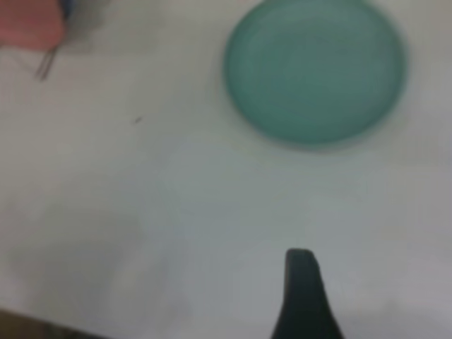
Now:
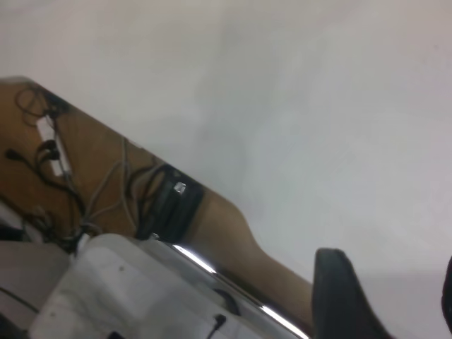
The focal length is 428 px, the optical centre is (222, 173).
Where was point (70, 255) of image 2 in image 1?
out of view
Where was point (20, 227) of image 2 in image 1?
out of view
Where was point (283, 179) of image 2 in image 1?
[168, 305]
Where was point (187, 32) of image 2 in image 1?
[44, 192]
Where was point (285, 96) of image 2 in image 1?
[150, 227]
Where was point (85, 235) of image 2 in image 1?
out of view
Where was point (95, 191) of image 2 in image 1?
out of view
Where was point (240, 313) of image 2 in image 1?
out of view
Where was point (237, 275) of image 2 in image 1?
out of view
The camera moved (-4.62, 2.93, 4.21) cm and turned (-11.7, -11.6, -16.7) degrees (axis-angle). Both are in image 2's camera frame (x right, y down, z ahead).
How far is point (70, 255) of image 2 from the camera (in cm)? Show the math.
Same point in image 1: out of view, so can't triangulate
Estimated depth ≈ 154.6 cm
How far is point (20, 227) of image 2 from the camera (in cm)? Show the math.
Same point in image 1: out of view, so can't triangulate
Estimated depth ≈ 160.9 cm
